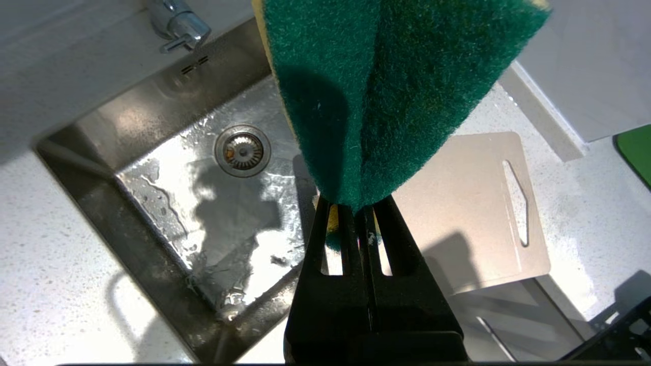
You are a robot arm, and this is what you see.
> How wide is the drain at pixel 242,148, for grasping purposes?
11.7cm
